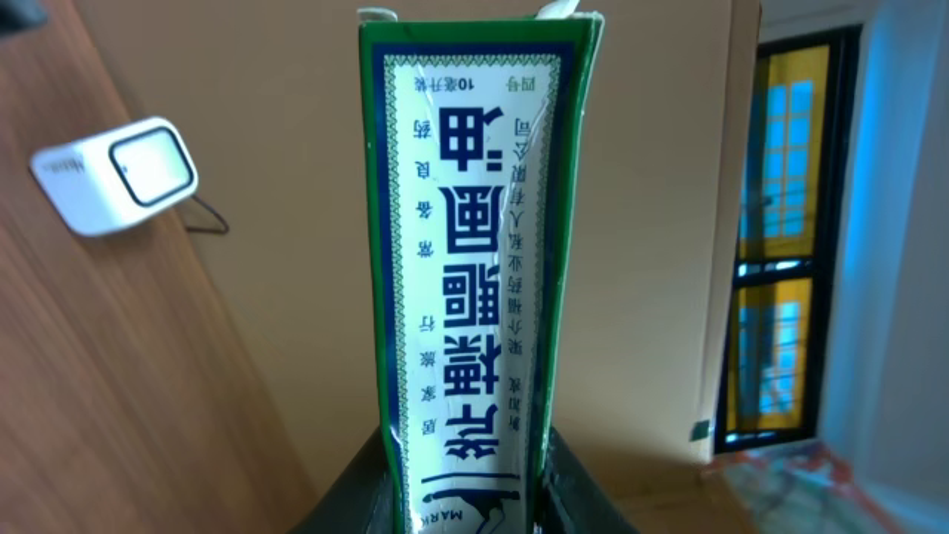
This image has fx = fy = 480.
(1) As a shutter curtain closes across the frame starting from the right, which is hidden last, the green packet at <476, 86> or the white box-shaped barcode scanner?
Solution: the white box-shaped barcode scanner
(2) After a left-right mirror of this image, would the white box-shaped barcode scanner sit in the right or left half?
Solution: right
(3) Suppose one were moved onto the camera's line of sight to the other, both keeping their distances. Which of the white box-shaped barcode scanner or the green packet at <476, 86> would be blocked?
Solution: the white box-shaped barcode scanner
